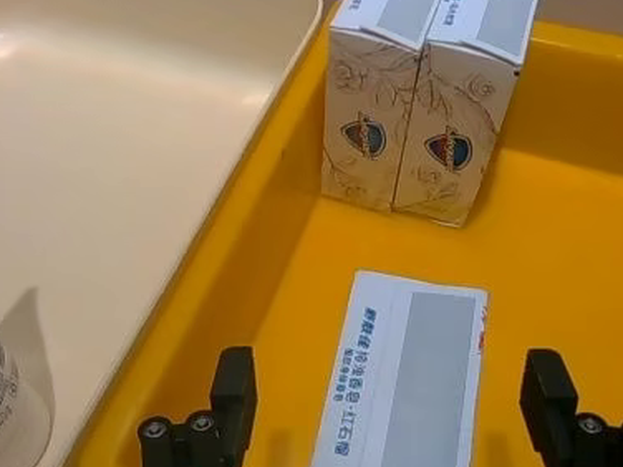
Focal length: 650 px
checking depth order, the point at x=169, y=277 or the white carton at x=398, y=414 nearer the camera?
the white carton at x=398, y=414

